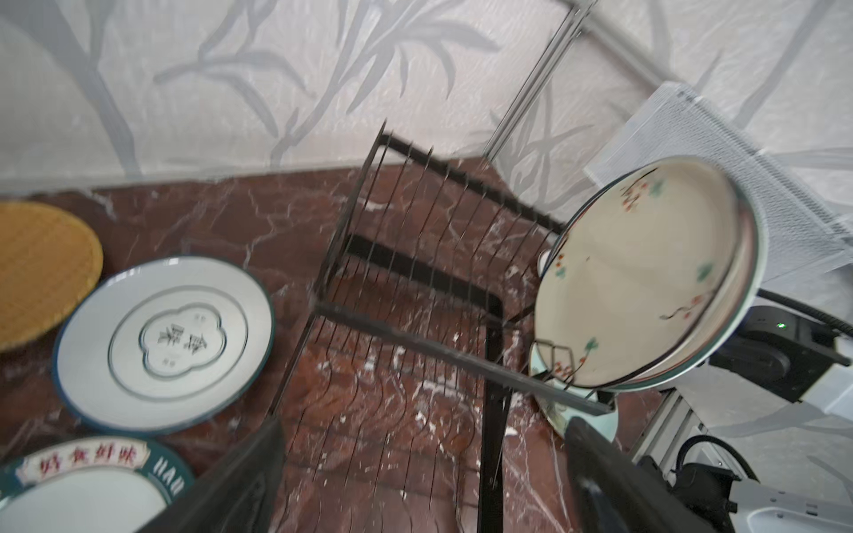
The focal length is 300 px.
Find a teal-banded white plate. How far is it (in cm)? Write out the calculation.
Pixel: (164, 343)
Edge pixels: (136, 267), (191, 424)
Apparent size = sqrt((191 - 136)^2 + (424 - 267)^2) = 166 px
True size: about 19.3 cm
Depth = focal length * true size / apparent size = 300 * 19.3 / 166 = 34.9 cm
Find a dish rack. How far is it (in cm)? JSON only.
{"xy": [407, 371], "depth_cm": 45.9}
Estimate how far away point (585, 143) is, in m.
0.719
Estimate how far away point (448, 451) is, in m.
0.424
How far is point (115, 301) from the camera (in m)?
0.344
